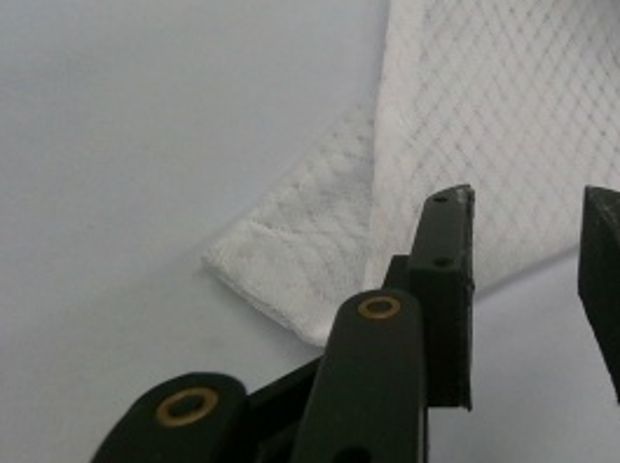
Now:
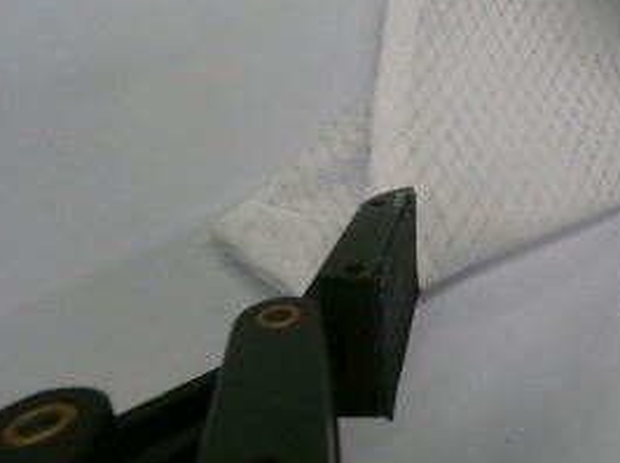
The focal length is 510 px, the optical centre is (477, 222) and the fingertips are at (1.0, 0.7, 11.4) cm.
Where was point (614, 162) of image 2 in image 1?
out of view
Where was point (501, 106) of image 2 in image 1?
[513, 111]
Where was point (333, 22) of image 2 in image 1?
[332, 21]
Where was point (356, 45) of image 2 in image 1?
[357, 47]
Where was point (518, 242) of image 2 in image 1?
[533, 261]
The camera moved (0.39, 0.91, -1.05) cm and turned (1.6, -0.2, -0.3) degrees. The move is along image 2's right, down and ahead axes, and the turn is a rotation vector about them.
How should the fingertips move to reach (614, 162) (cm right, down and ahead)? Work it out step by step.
In image 1: out of view, so can't triangulate
Depth by eye ≈ 18.4 cm
Right of the camera = (x − centre x) × depth / focal length = (614 − 477) × 18.4 / 510 = 4.9 cm
Down from the camera = (y − centre y) × depth / focal length = (162 − 222) × 18.4 / 510 = -2.2 cm
Offset = (right, down, depth) − fingertips = (4.9, -2.2, 18.4) − (1.0, 0.7, 11.4) = (3.9, -2.9, 7.0) cm
Between the fingers? no
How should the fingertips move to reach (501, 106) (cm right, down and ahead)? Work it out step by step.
In image 1: (513, 111)
Lens distortion: small
With the camera's turn undone = (513, 111) rotated by (-1.6, 0.2, 0.3) degrees = (515, 126)
Parallax in y = 126 − 106 = 20 px
Pixels from centre = 126 − 222 = -96 px
Depth = (focal length × move down − pixels from centre × move ahead) / parallax = (510 × 0.91 − (-96) × (-1.05)) / 20 = (464.1 − 100.8) / 20 = 363.3 / 20 = 18.2 cm
Right of the camera = (x − centre x) × depth / focal length = (501 − 477) × 18.2 / 510 = 0.9 cm
Down from the camera = (y − centre y) × depth / focal length = (106 − 222) × 18.2 / 510 = -4.1 cm
Offset = (right, down, depth) − fingertips = (0.9, -4.1, 18.2) − (1.0, 0.7, 11.4) = (-0.1, -4.8, 6.8) cm
Between the fingers? no
